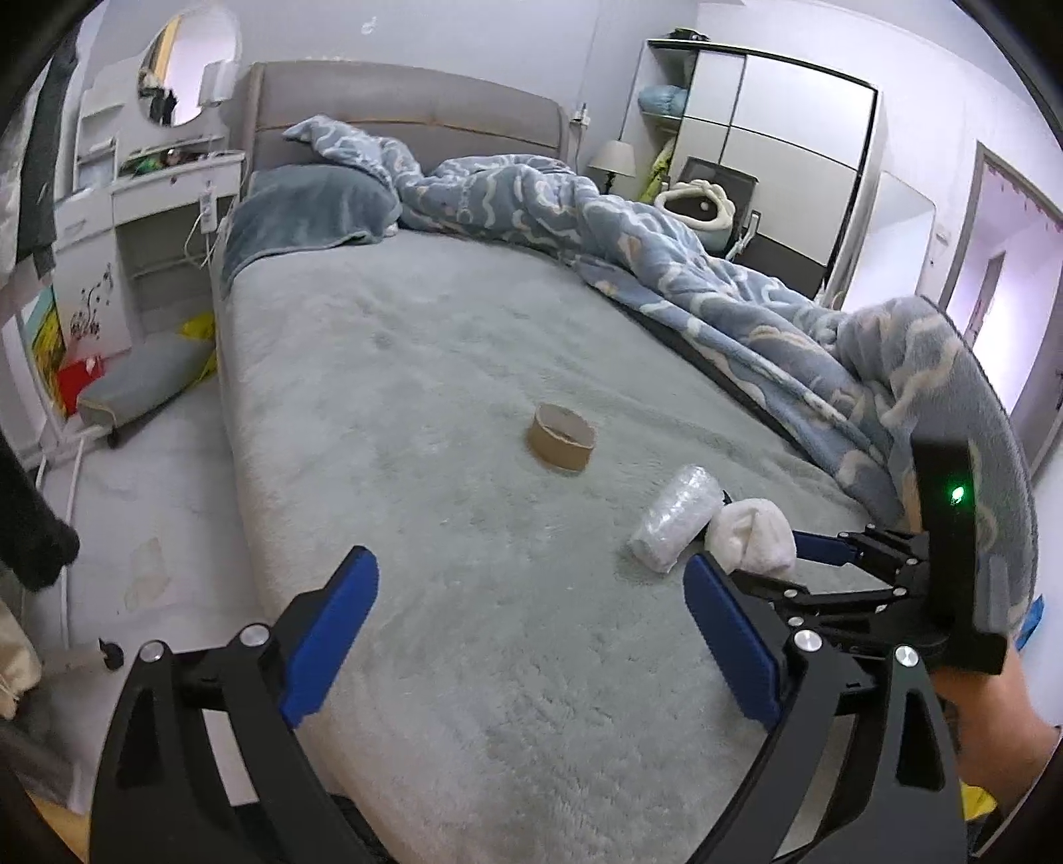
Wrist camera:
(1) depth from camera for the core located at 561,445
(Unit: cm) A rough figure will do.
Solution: Estimated at 29cm.
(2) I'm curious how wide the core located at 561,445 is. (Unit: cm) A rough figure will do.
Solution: Just about 5cm.
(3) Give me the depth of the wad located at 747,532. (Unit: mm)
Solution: Depth: 212mm.
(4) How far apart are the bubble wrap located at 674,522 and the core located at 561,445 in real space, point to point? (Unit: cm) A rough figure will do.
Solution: About 10cm apart.
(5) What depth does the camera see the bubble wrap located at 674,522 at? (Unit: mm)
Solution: The camera is 227mm from the bubble wrap located at 674,522.
